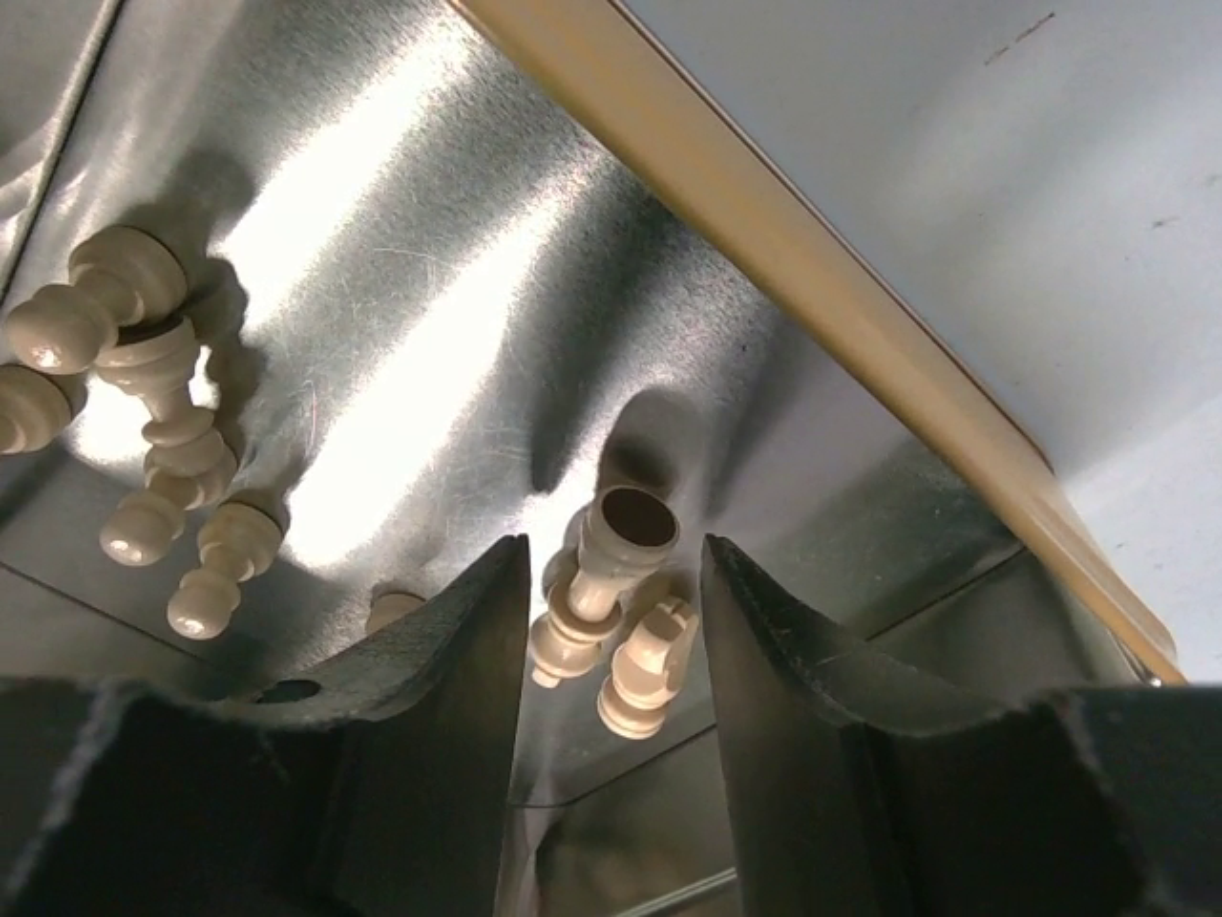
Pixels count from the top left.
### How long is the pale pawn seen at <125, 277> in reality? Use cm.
Approximately 2.8 cm.

